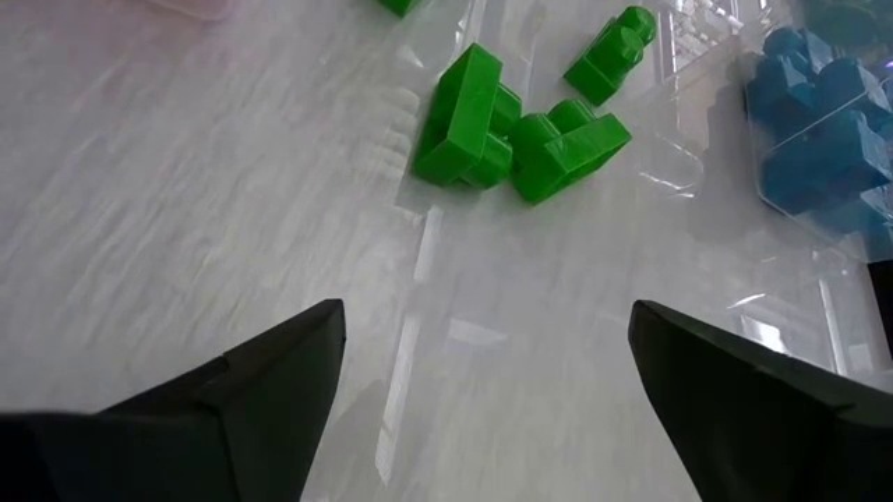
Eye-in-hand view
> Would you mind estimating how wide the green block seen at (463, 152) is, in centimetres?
~4.2 cm.
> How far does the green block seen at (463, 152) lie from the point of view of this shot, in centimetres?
~19.3 cm.
